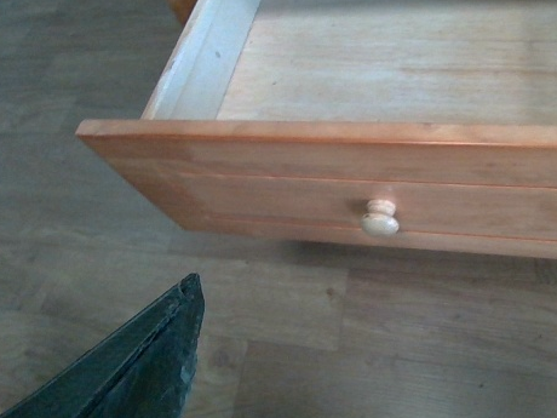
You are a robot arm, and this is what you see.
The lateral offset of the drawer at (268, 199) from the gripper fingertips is 6.7 cm left.
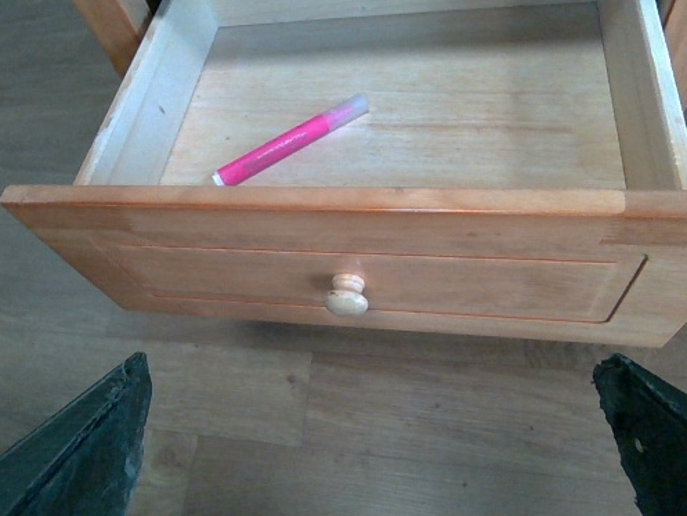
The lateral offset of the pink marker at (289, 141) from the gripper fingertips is 3.2 cm left.
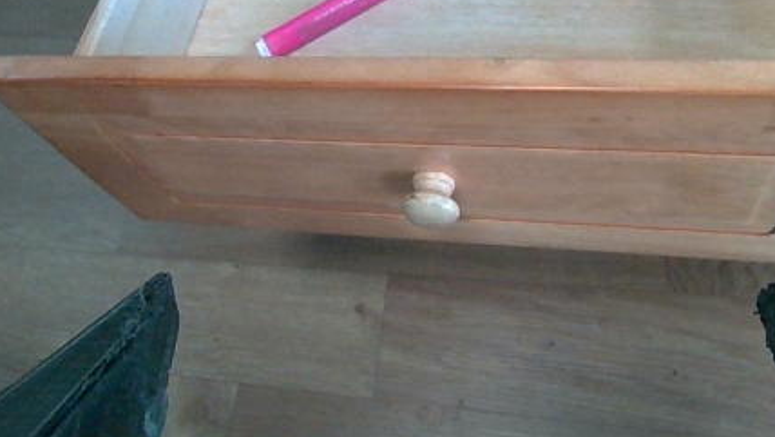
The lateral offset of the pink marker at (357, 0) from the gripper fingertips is 3.3 cm left.
